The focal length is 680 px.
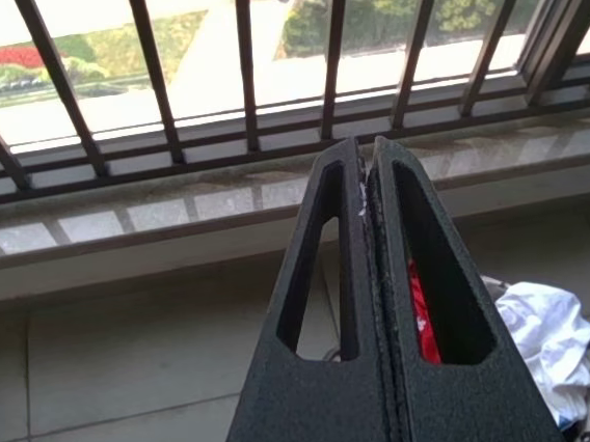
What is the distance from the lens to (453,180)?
1265 millimetres

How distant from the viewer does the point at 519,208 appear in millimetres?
1468

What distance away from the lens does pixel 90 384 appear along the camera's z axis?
1374 mm

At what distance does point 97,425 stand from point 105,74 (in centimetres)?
69.5

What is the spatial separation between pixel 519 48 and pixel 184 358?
35.95 inches

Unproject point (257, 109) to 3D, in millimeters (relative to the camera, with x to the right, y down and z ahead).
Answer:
(-72, -210, 1255)

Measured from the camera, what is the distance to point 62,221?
122.3 cm

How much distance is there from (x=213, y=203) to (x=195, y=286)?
278 millimetres

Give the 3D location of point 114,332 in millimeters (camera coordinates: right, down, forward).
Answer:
(-375, 230, 1412)

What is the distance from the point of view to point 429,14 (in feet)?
3.76

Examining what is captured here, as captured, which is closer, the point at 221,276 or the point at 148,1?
the point at 148,1

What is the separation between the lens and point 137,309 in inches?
56.39

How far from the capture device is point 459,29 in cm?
121.8

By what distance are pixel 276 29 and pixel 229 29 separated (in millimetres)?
82

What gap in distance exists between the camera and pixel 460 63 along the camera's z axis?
4.297 feet

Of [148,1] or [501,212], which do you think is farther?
[501,212]

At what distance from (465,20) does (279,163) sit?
432 millimetres

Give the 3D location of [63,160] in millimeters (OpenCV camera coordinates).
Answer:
(-418, -111, 1215)

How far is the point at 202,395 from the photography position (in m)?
1.37

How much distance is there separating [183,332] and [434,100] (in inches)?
27.50
